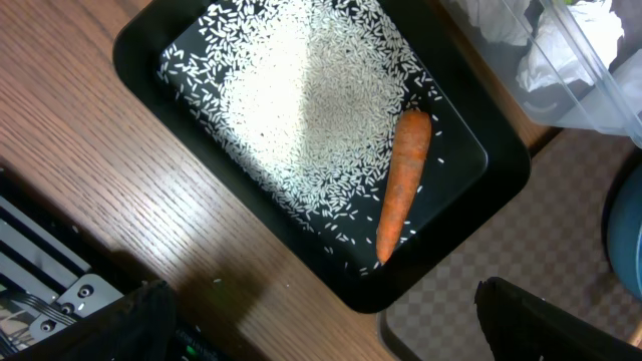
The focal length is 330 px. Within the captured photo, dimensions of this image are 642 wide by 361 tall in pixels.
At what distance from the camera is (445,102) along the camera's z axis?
275mm

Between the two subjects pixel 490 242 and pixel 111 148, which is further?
pixel 490 242

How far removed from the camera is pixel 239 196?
0.246 m

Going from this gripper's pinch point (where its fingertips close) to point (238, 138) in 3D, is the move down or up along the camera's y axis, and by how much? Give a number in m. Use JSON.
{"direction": "up", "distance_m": 0.067}

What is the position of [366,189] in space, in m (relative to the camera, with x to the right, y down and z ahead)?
(0.037, 0.007, 0.279)

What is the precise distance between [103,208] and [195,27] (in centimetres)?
15.8

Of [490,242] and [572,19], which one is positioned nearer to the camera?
[572,19]

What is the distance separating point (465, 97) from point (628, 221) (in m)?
0.188

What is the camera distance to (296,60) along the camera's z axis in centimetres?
25.2

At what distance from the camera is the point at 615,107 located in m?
0.196

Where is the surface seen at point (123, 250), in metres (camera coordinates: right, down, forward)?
(-0.164, 0.057, 0.266)

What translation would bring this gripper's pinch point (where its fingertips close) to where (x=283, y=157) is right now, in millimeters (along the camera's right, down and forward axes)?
(-32, -53, 170)

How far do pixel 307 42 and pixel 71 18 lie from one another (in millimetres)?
168

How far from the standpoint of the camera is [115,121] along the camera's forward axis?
24.6cm

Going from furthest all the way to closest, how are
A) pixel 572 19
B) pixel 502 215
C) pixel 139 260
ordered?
1. pixel 502 215
2. pixel 139 260
3. pixel 572 19

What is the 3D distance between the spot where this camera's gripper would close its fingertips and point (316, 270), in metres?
0.166

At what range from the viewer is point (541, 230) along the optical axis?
31.1cm

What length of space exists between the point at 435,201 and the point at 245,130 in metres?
0.175

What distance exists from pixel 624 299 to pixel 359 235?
0.303 meters

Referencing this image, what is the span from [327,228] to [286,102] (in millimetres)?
110

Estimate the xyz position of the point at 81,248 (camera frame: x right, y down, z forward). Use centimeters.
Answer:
(-18.7, 5.2, 25.0)

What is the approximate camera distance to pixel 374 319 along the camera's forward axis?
1.015 feet

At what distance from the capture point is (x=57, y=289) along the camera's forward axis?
242 millimetres

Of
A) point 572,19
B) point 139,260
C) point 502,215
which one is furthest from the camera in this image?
point 502,215

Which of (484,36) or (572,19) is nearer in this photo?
(572,19)

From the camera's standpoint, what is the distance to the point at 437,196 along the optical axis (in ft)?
0.953

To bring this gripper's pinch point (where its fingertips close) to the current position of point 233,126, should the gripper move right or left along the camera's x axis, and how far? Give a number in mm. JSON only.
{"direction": "left", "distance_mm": 70}
